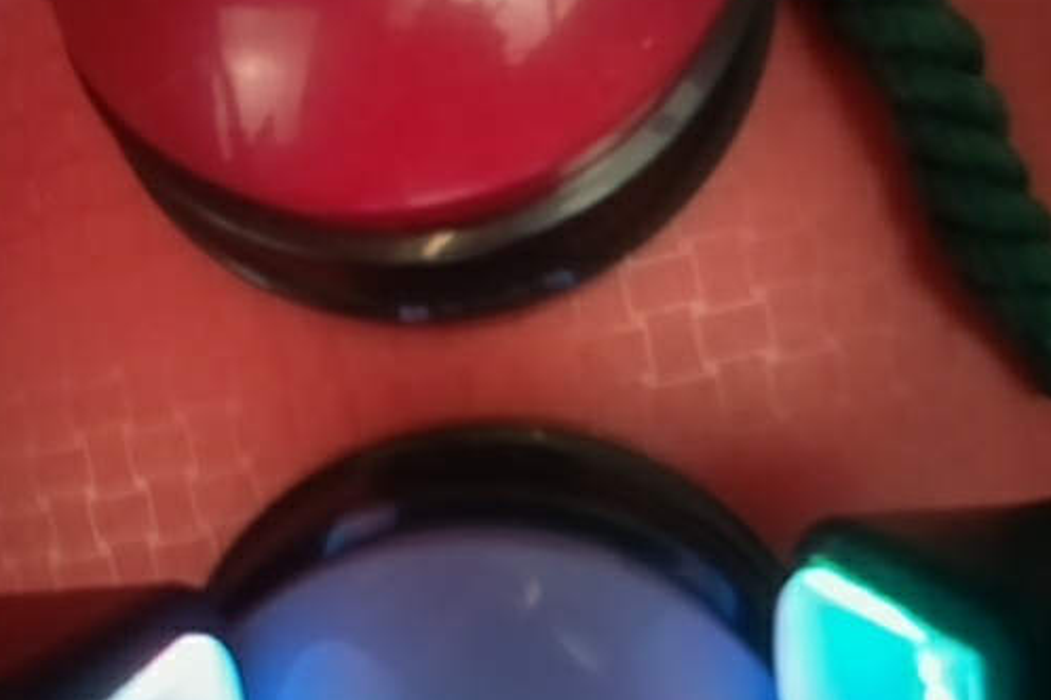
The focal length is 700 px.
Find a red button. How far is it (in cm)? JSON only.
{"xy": [370, 47], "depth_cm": 6.0}
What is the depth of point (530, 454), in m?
0.08
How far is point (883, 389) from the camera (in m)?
0.09
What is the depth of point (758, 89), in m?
0.08
